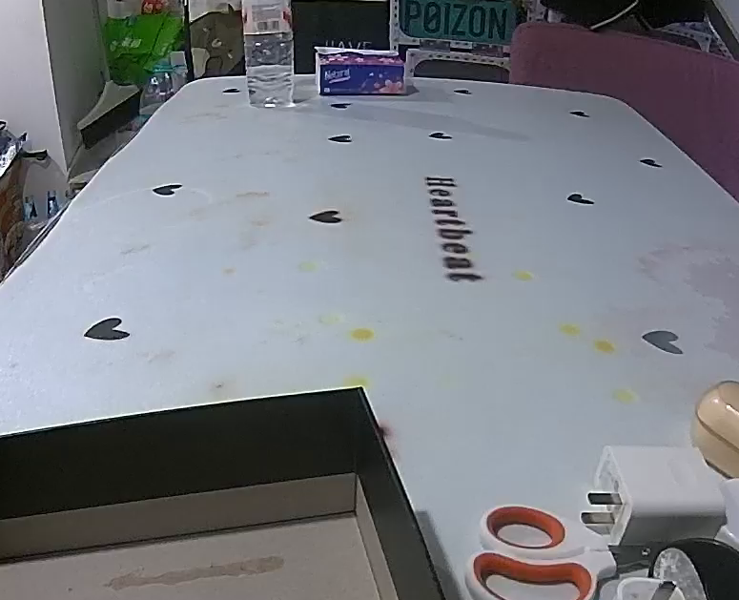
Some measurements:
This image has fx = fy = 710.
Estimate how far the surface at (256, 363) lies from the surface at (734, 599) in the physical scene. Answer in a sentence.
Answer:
The actual distance between the surface at (734, 599) and the surface at (256, 363) is close to 28.7 centimetres.
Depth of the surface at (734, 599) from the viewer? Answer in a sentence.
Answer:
The range from the camera to the surface at (734, 599) is 23.8 centimetres.
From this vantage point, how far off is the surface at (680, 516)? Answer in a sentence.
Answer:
From the lens, the surface at (680, 516) is about 28.6 centimetres away.
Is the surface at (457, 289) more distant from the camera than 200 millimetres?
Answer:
Yes.
